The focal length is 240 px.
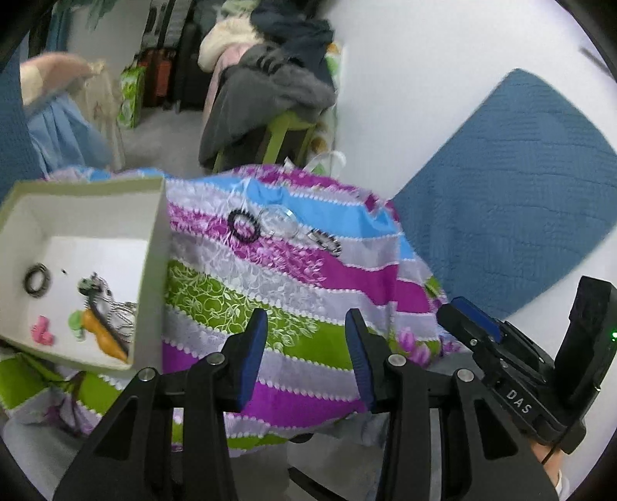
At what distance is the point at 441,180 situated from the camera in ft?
1.307

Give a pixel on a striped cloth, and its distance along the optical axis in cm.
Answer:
[293, 270], 32.5 cm

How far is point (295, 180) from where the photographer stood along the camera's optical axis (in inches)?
17.07

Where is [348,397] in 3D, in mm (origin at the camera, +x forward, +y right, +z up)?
(248, 52, -175)

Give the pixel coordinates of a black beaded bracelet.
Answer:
(243,226)

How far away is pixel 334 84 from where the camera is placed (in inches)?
29.96

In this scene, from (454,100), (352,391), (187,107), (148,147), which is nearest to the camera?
(352,391)

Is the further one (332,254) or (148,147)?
(148,147)

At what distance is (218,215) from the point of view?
12.52 inches

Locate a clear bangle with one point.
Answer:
[280,226]

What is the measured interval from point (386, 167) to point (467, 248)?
0.357 meters

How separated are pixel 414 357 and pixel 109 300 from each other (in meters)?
0.418

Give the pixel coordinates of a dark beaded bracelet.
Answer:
[324, 243]

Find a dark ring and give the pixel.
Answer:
(37, 279)

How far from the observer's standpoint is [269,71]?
0.547 metres

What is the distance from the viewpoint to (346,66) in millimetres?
728

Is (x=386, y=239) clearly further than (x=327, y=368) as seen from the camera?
Yes

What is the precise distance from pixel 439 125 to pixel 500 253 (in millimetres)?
323

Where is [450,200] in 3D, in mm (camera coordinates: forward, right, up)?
(385, 277, 104)

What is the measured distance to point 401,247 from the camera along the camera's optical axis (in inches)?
17.70

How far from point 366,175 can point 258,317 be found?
0.684 meters

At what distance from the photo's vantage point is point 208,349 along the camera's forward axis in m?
0.215

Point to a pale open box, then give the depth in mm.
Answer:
(154, 247), 169 mm
